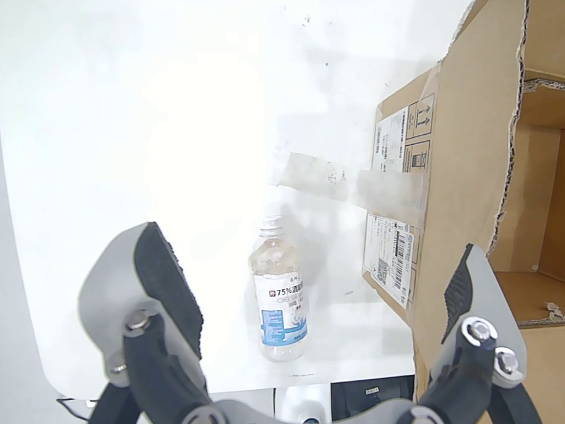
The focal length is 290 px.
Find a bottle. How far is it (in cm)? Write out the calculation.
Location: (275, 260)
Edges: (267, 216), (288, 361)
Size in the image = sqrt((288 - 267)^2 + (361 - 216)^2) = 147 px
Actual size: about 18.3 cm
Depth = focal length * actual size / size in the image = 290 * 18.3 / 147 = 36.1 cm
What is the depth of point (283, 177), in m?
0.38
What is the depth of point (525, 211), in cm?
44.6
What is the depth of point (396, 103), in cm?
31.3
